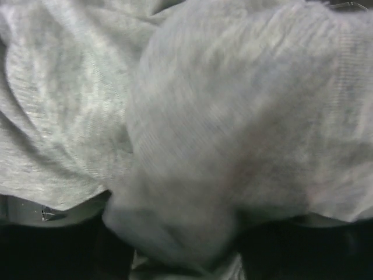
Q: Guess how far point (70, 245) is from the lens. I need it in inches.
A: 2.1 in.
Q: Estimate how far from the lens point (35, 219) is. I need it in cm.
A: 16.4 cm.
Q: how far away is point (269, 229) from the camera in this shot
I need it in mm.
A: 70 mm.
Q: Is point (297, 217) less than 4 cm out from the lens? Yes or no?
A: No.
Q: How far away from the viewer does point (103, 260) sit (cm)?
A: 7.3 cm.
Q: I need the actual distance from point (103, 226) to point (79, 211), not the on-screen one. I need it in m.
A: 0.015 m.
